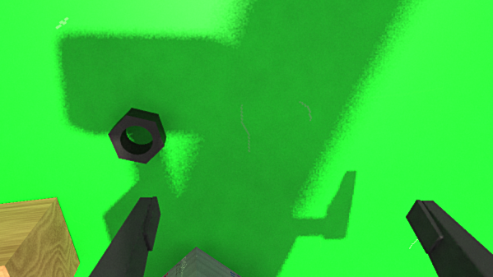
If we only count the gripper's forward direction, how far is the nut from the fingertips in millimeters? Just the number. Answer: 25
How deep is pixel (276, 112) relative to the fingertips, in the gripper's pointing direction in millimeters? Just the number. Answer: 40
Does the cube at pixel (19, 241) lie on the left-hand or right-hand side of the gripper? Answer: left
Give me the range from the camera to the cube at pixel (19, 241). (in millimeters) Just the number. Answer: 106
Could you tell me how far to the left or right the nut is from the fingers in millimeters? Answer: left: 61
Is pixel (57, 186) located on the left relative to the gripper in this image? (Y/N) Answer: Y
